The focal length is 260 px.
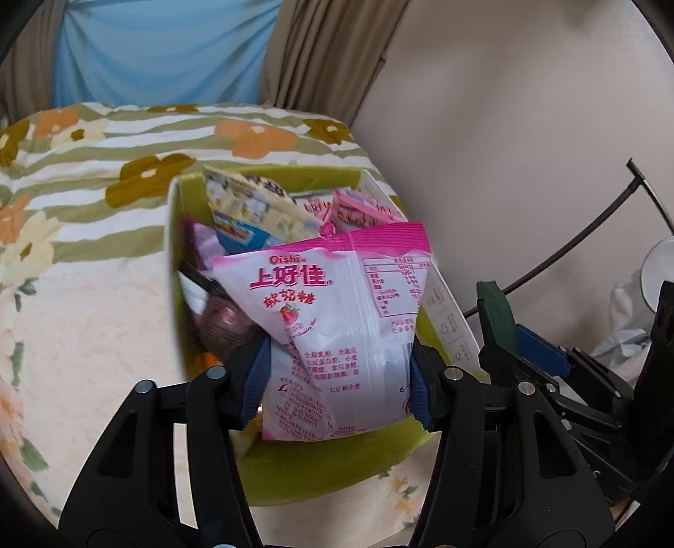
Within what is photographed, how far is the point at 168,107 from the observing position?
86.8 cm

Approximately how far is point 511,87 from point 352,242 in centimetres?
97.8

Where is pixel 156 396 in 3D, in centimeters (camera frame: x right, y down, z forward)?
(-6.0, 4.5, 6.2)

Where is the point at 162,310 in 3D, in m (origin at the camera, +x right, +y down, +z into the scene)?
(-0.223, 0.067, 0.274)

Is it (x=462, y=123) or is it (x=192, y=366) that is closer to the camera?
(x=192, y=366)

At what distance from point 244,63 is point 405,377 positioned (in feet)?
4.856

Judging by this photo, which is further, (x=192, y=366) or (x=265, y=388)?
(x=192, y=366)

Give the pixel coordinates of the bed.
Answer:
[84,295]

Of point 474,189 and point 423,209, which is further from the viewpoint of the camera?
point 423,209

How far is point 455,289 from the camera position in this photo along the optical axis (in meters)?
0.918

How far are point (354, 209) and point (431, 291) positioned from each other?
13.0 cm

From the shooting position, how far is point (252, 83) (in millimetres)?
1102

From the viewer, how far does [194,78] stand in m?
0.918

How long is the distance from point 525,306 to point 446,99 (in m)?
0.852

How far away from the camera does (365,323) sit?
9.5 centimetres

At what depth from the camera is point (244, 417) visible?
0.067 metres

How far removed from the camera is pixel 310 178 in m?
0.339

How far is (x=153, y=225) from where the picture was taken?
52.1 cm
